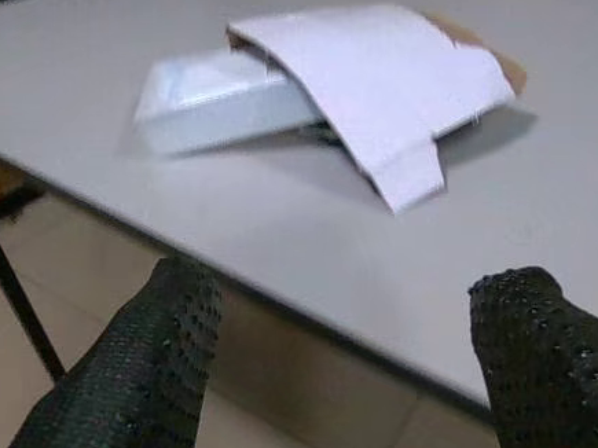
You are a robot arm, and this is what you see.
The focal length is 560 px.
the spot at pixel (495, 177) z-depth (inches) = 13.0
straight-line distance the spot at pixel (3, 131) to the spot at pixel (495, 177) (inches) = 14.1
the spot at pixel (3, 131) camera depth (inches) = 16.7
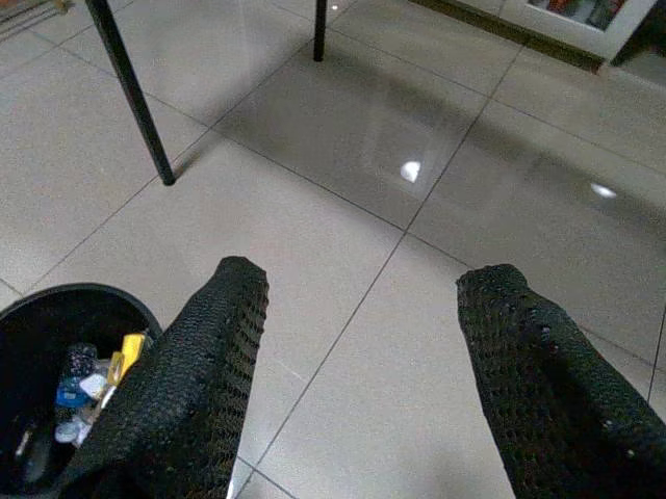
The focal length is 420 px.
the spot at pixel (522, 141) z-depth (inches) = 40.3
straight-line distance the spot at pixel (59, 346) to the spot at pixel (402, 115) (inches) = 33.7
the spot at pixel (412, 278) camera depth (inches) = 32.9
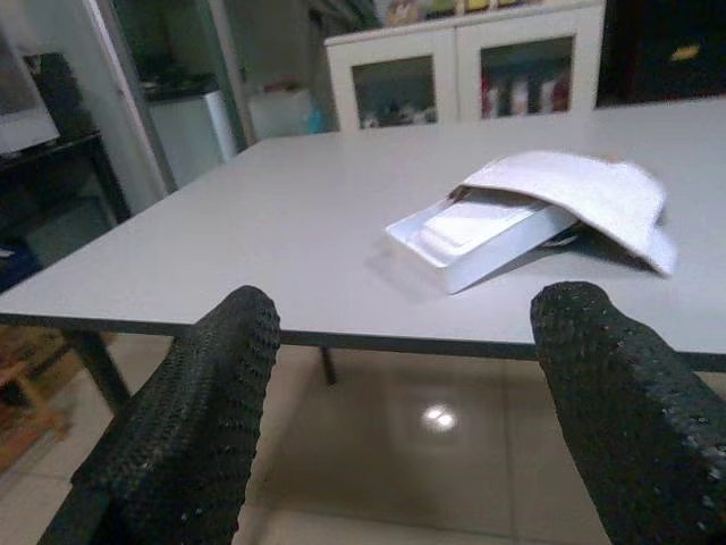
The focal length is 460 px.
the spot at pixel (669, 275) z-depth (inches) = 14.3
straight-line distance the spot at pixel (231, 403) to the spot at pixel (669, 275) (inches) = 15.5
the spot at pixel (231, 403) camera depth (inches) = 2.9
